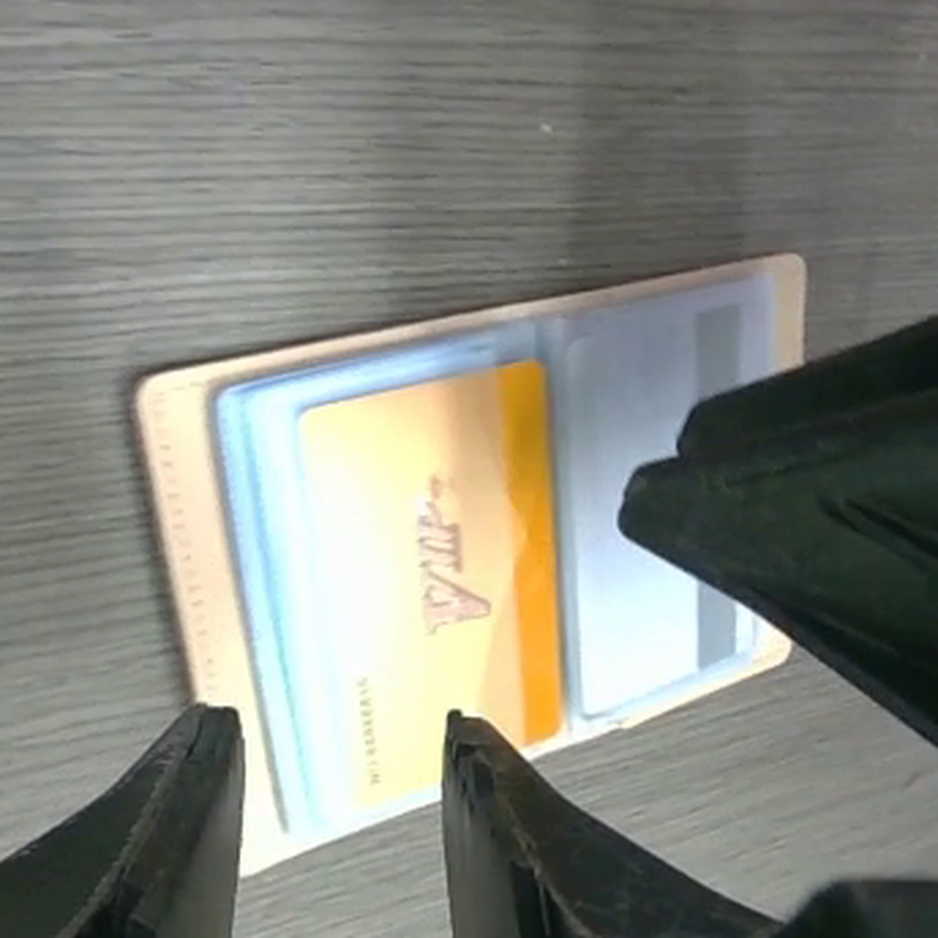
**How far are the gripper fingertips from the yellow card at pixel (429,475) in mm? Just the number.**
78

